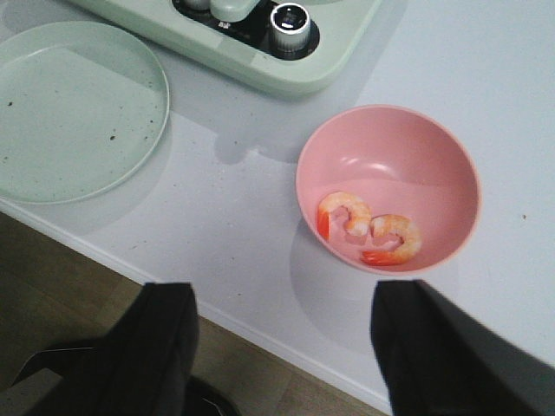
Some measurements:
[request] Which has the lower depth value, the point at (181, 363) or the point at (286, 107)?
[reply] point at (181, 363)
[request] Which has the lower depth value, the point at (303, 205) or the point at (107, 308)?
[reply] point at (303, 205)
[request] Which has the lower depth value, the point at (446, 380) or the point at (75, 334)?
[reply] point at (446, 380)
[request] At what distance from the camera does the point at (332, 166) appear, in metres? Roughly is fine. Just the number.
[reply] 0.36
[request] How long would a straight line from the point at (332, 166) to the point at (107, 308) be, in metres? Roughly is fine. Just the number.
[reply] 0.93
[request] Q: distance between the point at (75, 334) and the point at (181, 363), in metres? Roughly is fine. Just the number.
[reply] 1.12
